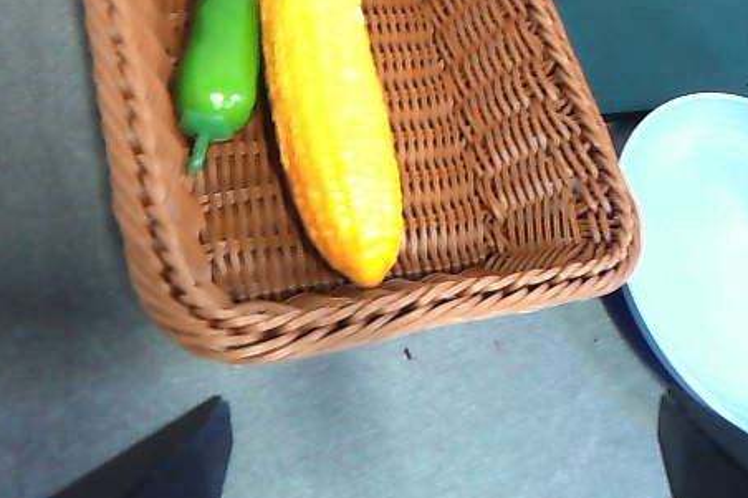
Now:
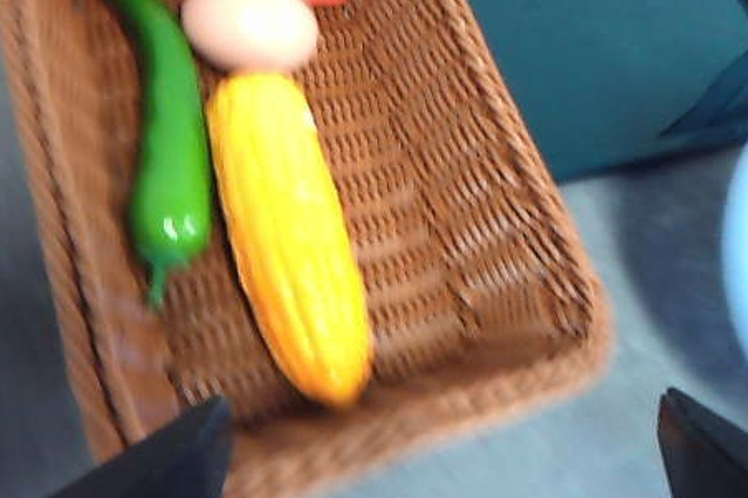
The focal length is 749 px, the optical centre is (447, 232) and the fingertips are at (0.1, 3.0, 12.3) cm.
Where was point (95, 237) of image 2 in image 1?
[147, 95]
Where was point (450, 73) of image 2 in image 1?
out of view
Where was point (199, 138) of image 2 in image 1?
[250, 18]
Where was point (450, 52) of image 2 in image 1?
out of view
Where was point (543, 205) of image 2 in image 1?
[583, 119]
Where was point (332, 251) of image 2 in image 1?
[374, 132]
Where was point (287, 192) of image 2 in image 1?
[335, 70]
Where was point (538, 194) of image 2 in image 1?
[579, 108]
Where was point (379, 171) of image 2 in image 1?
[420, 81]
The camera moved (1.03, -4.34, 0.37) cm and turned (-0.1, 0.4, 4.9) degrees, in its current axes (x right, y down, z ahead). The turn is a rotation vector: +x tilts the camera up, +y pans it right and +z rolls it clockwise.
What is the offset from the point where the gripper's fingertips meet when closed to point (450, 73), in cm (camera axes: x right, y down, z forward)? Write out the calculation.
Match in image 1: out of view, so can't triangulate
Depth ≈ 35.6 cm
Right of the camera = (x - centre x) · depth / focal length = (450 - 447) · 35.6 / 749 = 0.1 cm
Down from the camera = (y - centre y) · depth / focal length = (73 - 232) · 35.6 / 749 = -7.6 cm
From the fingertips = (right, down, depth) - fingertips = (0.1, -7.6, 35.6) - (0.1, 3.0, 12.3) = (0.0, -10.6, 23.3) cm
Between the fingers? no
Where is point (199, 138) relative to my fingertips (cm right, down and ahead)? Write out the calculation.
Match in image 1: (250, 18)
Lens distortion: small
With the camera's turn undone = (250, 18) rotated by (0.1, -0.4, -4.9) degrees = (227, 34)
Shift in y = 34 - 138 = -104 px
Pixels from centre = 34 - 232 = -198 px
Depth = (focal length · move down - pixels from centre · move ahead) / shift = (749 · (-4.34) - (-198) · 0.37) / (-104) = (-3250.66 - (-73.26)) / (-104) = -3177.4 / (-104) = 30.6 cm
Right of the camera = (x - centre x) · depth / focal length = (199 - 447) · 30.6 / 749 = -10.1 cm
Down from the camera = (y - centre y) · depth / focal length = (138 - 232) · 30.6 / 749 = -3.8 cm
From the fingertips = (right, down, depth) - fingertips = (-10.1, -3.8, 30.6) - (0.1, 3.0, 12.3) = (-10.2, -6.8, 18.3) cm
Between the fingers? no
